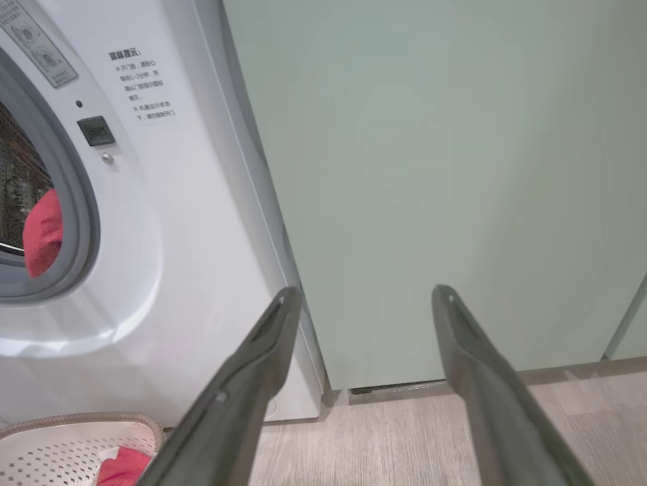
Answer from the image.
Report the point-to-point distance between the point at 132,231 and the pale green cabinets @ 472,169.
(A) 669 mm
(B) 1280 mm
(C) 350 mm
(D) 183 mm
(C)
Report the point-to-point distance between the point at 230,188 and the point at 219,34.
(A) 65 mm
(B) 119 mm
(B)
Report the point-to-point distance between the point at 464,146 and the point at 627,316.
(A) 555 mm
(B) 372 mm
(B)
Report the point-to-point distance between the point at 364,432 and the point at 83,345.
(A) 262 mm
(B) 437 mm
(B)
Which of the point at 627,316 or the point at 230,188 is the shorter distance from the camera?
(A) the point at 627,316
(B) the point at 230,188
(B)
